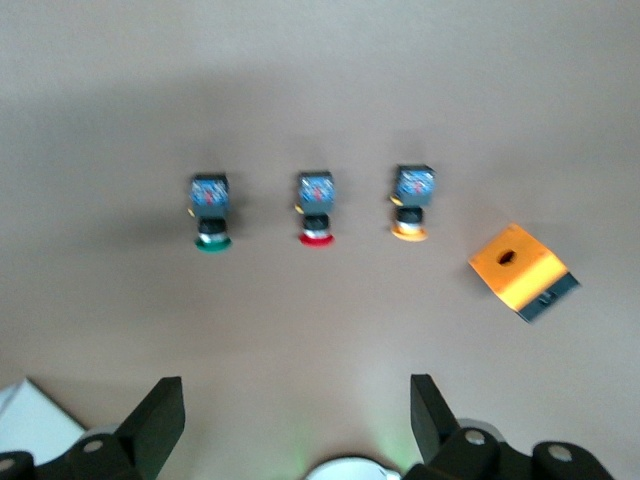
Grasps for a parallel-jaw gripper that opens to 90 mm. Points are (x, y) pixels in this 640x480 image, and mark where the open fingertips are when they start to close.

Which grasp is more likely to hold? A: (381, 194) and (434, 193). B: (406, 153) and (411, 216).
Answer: A

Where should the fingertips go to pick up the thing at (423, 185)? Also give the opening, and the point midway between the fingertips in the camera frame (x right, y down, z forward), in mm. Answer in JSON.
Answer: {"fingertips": [[381, 200], [433, 198]], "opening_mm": 58, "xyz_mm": [94, -46, 426]}

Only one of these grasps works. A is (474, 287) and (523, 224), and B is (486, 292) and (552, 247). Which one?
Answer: B

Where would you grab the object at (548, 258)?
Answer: [[486, 291], [561, 258]]

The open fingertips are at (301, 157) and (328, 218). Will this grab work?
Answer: Yes

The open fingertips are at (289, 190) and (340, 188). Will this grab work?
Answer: Yes

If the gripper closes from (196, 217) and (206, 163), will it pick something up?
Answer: Yes

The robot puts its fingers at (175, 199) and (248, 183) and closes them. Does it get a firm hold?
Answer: Yes

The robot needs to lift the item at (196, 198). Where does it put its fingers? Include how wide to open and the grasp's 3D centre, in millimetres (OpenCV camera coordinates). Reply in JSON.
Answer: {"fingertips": [[184, 193], [239, 192]], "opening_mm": 56, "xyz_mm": [-114, -51, 401]}

